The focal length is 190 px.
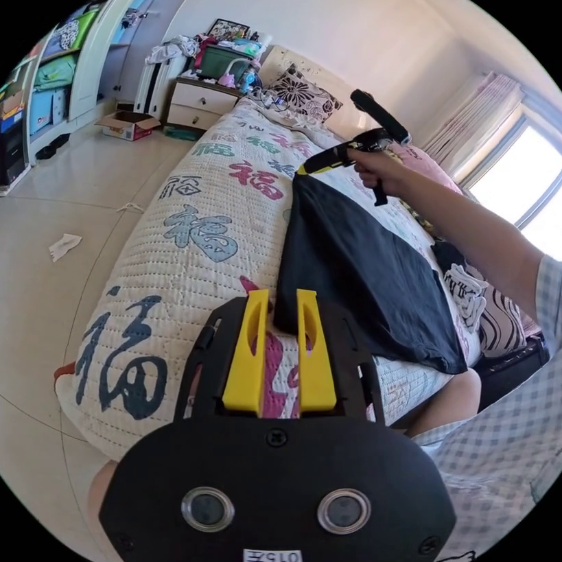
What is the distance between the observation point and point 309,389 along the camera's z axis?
64 millimetres

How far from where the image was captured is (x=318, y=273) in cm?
27.0

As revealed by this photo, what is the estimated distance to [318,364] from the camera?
7.3 cm

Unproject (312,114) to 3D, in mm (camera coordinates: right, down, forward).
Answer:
(295, -1562, 1405)

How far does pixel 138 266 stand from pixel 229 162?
30.6 cm

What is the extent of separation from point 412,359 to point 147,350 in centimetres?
36.4

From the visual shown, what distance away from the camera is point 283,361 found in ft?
0.55

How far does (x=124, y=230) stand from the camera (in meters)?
0.68

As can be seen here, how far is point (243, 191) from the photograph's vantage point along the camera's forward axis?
31.4 cm

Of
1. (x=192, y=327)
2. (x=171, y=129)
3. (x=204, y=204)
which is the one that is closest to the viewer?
(x=192, y=327)

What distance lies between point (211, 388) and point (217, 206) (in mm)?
250

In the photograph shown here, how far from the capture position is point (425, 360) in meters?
0.28

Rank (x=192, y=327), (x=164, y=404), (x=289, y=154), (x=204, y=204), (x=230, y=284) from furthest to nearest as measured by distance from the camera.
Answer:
(x=289, y=154) > (x=204, y=204) > (x=230, y=284) > (x=192, y=327) > (x=164, y=404)

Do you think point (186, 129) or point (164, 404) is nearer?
point (164, 404)

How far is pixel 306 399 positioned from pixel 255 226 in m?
0.24

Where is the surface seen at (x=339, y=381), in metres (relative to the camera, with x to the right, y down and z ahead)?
(0.023, 0.038, 0.066)

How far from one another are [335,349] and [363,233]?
1.315 feet

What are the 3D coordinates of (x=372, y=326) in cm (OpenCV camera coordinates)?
(13.8, 6.8, 26.5)

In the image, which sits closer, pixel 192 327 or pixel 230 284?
pixel 192 327

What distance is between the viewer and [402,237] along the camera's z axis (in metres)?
0.65

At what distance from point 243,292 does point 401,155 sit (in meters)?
2.22

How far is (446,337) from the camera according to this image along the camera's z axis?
1.332 feet

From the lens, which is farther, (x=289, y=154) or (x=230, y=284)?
(x=289, y=154)
